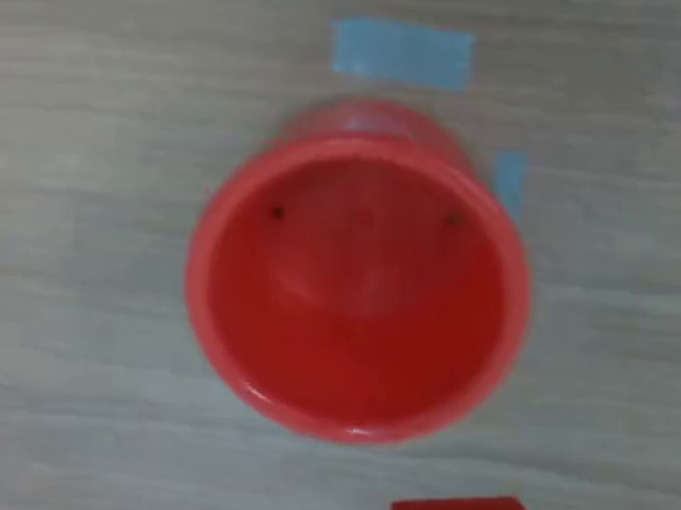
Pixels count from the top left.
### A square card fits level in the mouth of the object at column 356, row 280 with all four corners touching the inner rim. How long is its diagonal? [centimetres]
8.5 cm

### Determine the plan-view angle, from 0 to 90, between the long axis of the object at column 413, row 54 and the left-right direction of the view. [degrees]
9°

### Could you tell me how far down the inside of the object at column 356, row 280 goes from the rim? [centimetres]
6.7 cm

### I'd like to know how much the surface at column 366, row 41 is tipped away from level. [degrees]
0°

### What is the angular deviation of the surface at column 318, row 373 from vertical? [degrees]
2°

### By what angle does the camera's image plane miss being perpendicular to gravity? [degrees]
25°

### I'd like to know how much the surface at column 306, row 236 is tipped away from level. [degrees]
8°

